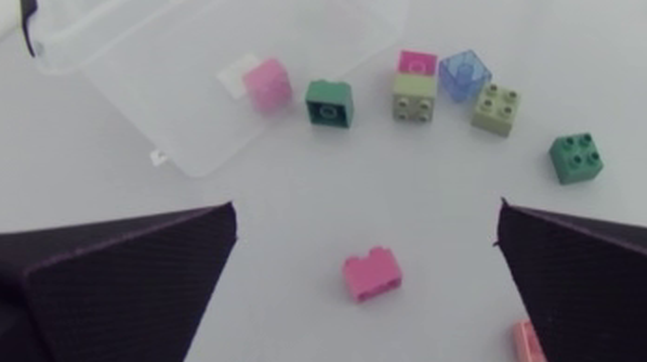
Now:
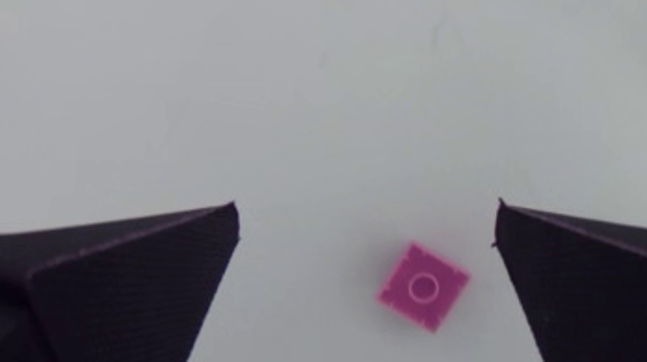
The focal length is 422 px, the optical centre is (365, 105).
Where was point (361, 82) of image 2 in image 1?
out of view
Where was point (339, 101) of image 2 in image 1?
out of view
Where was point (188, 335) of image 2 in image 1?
on the gripper
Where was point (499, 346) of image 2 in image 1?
out of view
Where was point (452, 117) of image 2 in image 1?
out of view
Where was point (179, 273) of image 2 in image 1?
on the gripper
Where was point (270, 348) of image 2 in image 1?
out of view
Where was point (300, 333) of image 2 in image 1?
out of view
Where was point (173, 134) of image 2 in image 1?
out of view
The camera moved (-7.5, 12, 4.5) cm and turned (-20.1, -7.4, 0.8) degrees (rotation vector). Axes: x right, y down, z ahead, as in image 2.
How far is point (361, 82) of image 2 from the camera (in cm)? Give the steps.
In image 1: out of view, so can't triangulate
Depth by eye ≈ 22.4 cm
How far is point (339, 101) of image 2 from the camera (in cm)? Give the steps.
In image 1: out of view, so can't triangulate
Depth by eye ≈ 22.3 cm
